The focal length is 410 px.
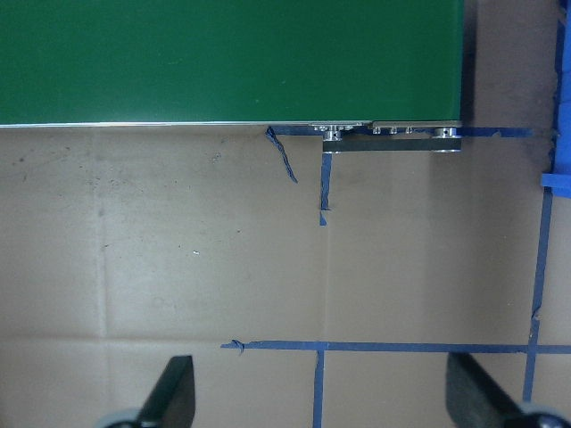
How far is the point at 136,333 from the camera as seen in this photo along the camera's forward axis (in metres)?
0.471

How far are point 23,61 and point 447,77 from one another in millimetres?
374

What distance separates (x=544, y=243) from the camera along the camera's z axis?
1.475ft

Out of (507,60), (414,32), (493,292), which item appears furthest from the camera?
(493,292)

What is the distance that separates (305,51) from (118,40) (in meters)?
0.164

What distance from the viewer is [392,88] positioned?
0.363 metres

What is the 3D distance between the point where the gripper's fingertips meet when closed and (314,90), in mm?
263

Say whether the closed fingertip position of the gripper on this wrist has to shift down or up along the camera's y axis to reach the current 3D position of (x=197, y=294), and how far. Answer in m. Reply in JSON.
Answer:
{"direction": "down", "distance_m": 0.033}

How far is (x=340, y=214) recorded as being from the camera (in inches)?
17.68

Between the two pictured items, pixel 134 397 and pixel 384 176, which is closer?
pixel 384 176

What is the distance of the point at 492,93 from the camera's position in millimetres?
430

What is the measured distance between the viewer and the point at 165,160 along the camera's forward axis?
0.445 m

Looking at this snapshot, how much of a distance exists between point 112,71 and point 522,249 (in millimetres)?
449

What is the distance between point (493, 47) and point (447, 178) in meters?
0.140

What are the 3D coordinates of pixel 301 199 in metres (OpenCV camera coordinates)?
(0.015, -0.016, 0.448)

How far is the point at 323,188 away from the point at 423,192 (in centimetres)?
10.7

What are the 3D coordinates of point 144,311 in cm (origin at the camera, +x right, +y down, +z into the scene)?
(-16.1, 11.0, 46.7)

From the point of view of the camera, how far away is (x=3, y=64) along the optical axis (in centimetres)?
36.8

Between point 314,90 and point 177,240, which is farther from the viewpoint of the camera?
point 177,240

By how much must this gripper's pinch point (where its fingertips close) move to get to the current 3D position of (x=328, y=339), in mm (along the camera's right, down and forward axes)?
(35, 84, 308)

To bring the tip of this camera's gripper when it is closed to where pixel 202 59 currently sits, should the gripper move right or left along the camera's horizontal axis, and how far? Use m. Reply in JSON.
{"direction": "left", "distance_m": 0.086}

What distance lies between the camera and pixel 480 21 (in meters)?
0.420

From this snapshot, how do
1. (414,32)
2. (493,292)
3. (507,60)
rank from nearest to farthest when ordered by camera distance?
(414,32), (507,60), (493,292)

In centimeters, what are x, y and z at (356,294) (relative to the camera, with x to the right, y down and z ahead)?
(7.7, 9.0, 46.0)

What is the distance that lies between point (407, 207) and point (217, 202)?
8.08 inches

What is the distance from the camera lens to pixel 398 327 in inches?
18.28

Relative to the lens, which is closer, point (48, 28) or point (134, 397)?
point (48, 28)
